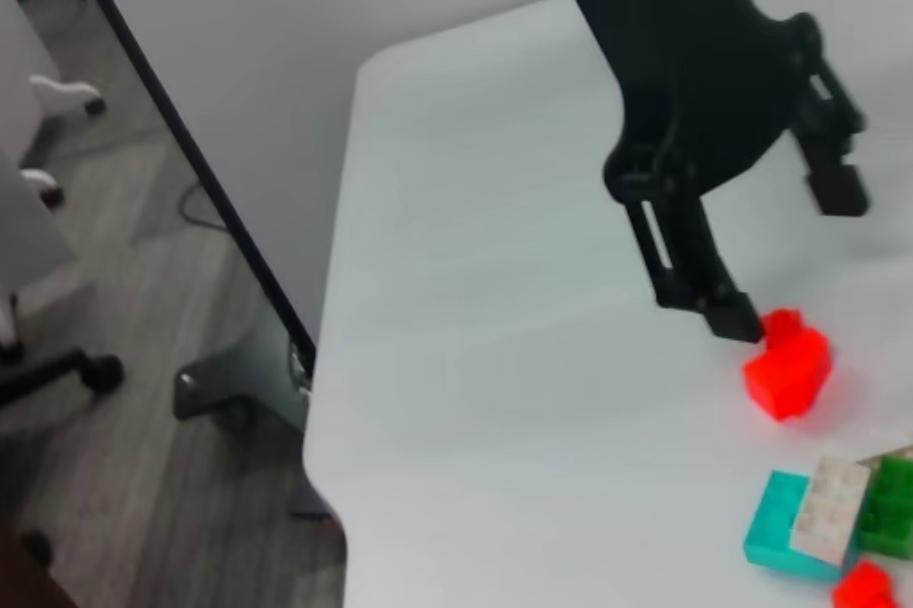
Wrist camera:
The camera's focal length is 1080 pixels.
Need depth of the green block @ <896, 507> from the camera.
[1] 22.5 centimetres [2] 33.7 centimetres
2
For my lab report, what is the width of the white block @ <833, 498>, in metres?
0.017 metres
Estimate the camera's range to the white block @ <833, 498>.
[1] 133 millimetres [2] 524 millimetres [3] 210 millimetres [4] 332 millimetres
4
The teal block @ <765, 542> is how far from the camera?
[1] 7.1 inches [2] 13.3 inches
2
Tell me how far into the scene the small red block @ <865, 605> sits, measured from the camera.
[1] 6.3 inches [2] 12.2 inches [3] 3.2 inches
2
